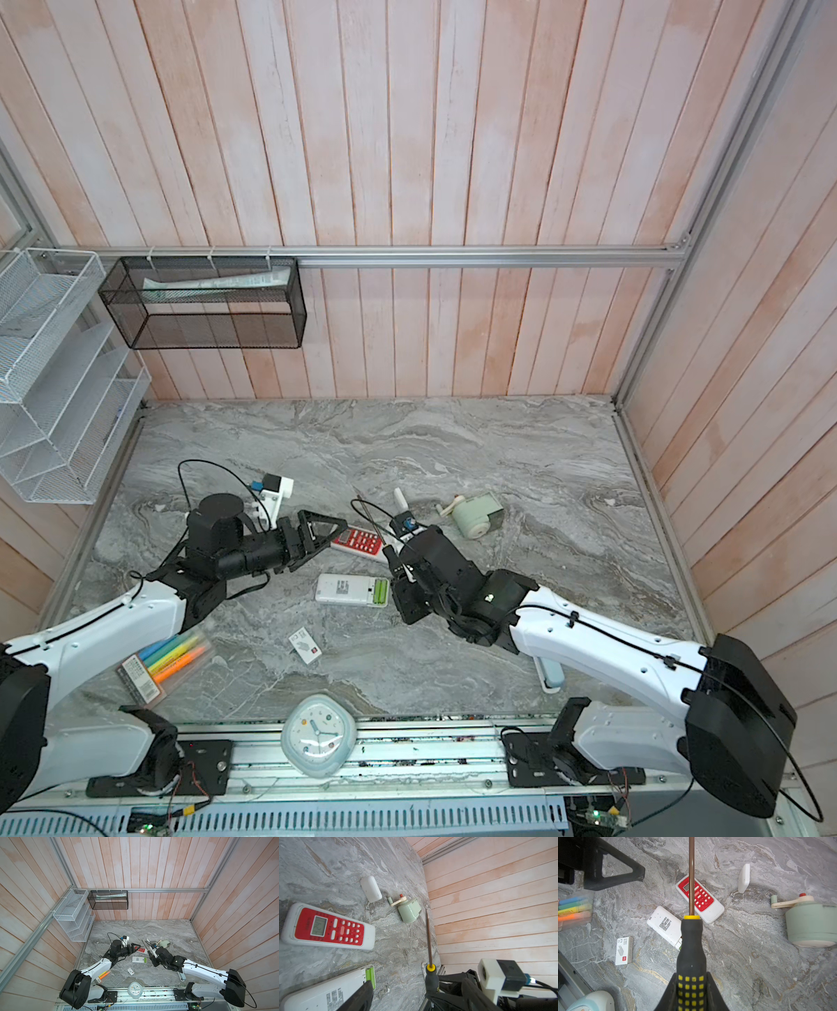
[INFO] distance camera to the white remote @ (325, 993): 14.4 cm.
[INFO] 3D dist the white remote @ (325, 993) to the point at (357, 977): 4.9 cm.
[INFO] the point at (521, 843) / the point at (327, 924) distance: 89.5 cm.
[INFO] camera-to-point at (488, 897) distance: 63.3 cm.
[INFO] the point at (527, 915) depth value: 56.7 cm.
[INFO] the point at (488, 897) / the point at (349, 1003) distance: 76.3 cm.
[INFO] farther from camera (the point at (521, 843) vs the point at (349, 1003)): The point at (521, 843).
